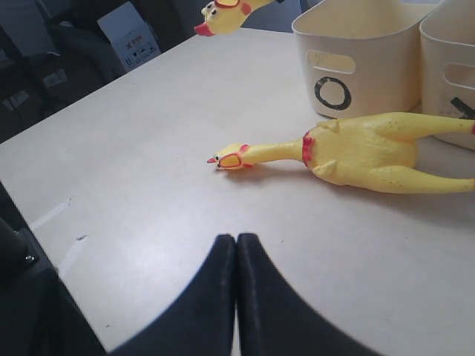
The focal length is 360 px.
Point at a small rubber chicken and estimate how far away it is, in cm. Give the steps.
Pixel: (368, 152)
Edge pixels: (341, 119), (341, 185)
Size in the image = 185 - 119 = 66 px
True size ≈ 8.3 cm
Depth = focal length * true size / size in the image = 360 * 8.3 / 66 = 45.3 cm
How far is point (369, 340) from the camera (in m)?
0.320
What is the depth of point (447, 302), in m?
0.327
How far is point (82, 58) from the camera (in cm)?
201.9
